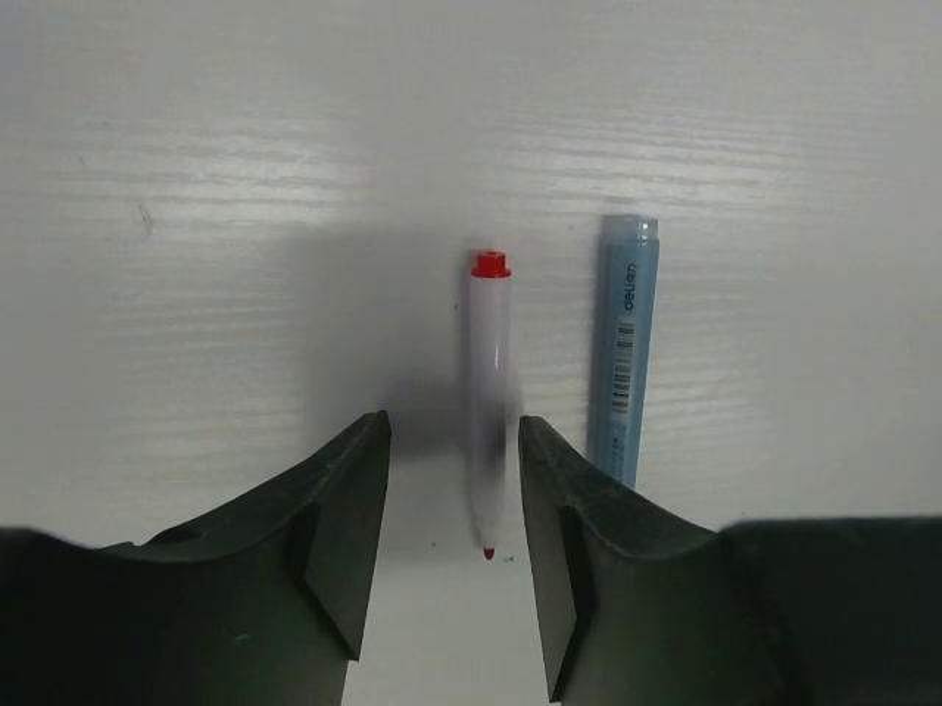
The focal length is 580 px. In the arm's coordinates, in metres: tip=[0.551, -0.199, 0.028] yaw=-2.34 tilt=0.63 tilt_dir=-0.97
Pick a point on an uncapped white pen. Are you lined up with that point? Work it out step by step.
Uncapped white pen: at (489, 399)
Going straight down, the gripper lands at: (450, 418)
Offset right in the picture ≈ 0.010 m
Offset up in the picture ≈ 0.005 m
Picture right, in the arm's axes = (cos(yaw), sin(yaw)) = (cos(-2.34), sin(-2.34)) = (-0.696, -0.718)
Picture up, in the arm's axes = (-sin(yaw), cos(yaw)) = (0.718, -0.696)
Move = offset right * picture right + offset up * picture up = 0.010 * (-0.696, -0.718) + 0.005 * (0.718, -0.696) = (-0.003, -0.011) m
Goal = tip + move = (0.551, -0.199) + (-0.003, -0.011) = (0.548, -0.210) m
Distance to move = sqrt((-0.003)^2 + (-0.011)^2) = 0.011 m
Lined up (within 0.02 m)? 0.011 < 0.02, so yes
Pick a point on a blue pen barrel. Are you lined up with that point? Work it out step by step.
Blue pen barrel: at (626, 355)
Going straight down, the gripper lands at: (450, 418)
Offset right in the picture ≈ 0.044 m
Offset up in the picture ≈ 0.018 m
Picture right, in the arm's axes = (cos(yaw), sin(yaw)) = (cos(-2.34), sin(-2.34)) = (-0.696, -0.718)
Picture up, in the arm's axes = (-sin(yaw), cos(yaw)) = (0.718, -0.696)
Move = offset right * picture right + offset up * picture up = 0.044 * (-0.696, -0.718) + 0.018 * (0.718, -0.696) = (-0.018, -0.044) m
Goal = tip + move = (0.551, -0.199) + (-0.018, -0.044) = (0.533, -0.243) m
Distance to move = sqrt((-0.018)^2 + (-0.044)^2) = 0.048 m
Lined up (within 0.02 m)? 0.048 >= 0.02, so no
